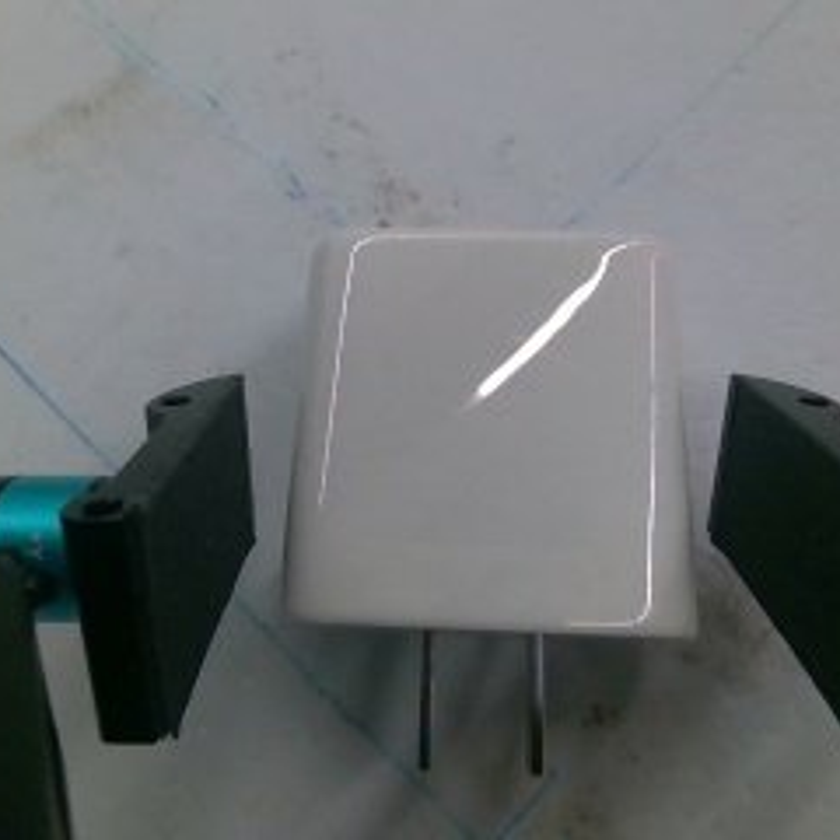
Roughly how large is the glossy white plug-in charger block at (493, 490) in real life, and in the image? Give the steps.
True size ≈ 4.7 cm
Edge pixels: (490, 628), (499, 236)
Size in the image = sqrt((499 - 490)^2 + (628 - 236)^2) = 392 px
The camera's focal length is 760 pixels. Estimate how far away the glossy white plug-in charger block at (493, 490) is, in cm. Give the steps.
Depth = focal length * true size / size in the image = 760 * 4.7 / 392 = 9.1 cm
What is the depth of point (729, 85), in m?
0.132
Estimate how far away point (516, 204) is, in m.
0.126
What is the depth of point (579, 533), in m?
0.083
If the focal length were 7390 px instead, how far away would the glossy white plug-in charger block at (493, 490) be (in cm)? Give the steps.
Depth = focal length * true size / size in the image = 7390 * 4.7 / 392 = 88.6 cm
